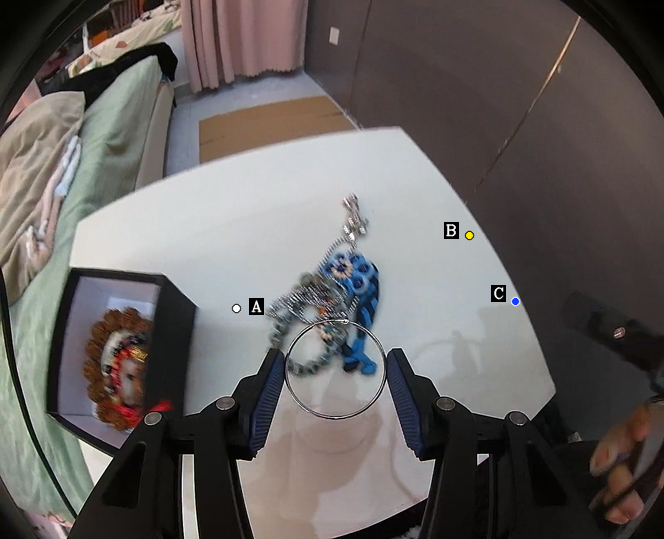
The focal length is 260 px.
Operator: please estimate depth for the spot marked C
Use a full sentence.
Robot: In this image, the depth of the spot marked C is roughly 20.0 cm.
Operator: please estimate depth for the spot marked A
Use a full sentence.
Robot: Relative to the camera, the spot marked A sits at a depth of 17.9 cm.
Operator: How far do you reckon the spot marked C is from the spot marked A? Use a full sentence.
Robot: Going straight from the spot marked C to the spot marked A covers 24.6 cm.
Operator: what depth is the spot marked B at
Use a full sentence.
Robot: The distance between the lens and the spot marked B is 22.3 cm.
